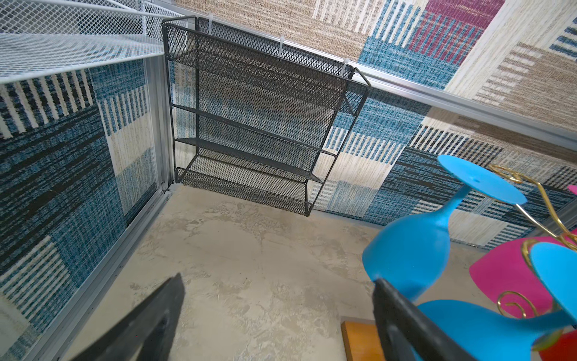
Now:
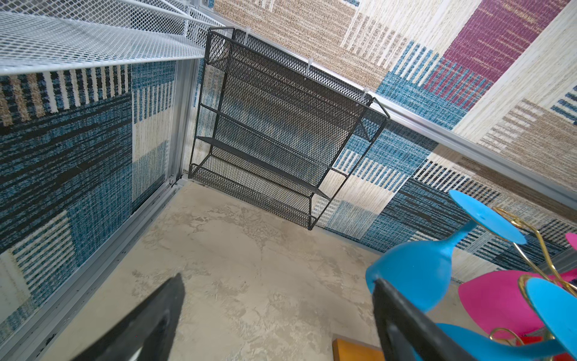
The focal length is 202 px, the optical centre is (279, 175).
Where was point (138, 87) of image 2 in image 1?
[104, 97]
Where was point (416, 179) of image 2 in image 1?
[412, 147]
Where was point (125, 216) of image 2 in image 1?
[119, 230]
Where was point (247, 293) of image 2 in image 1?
[250, 289]
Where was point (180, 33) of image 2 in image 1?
[139, 32]
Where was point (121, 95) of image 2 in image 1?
[85, 108]
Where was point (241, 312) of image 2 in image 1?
[244, 308]
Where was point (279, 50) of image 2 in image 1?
[247, 33]
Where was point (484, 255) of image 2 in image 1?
[492, 214]
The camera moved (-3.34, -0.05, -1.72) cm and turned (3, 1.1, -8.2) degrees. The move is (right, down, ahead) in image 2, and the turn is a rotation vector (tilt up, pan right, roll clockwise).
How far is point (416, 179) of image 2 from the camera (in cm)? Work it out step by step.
In image 1: (412, 147)
Lens distortion: small
Without the rotation = (412, 147) rotated by (-3, -1.1, 8.2) degrees = (408, 177)
Shift in x = 408 - 416 = -8 px, too small to triangulate
Depth by eye: about 57.1 cm
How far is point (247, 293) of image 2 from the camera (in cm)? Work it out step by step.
In image 1: (250, 289)
Lens distortion: small, but non-square pixels can throw off triangulation
Depth by eye: about 40.8 cm
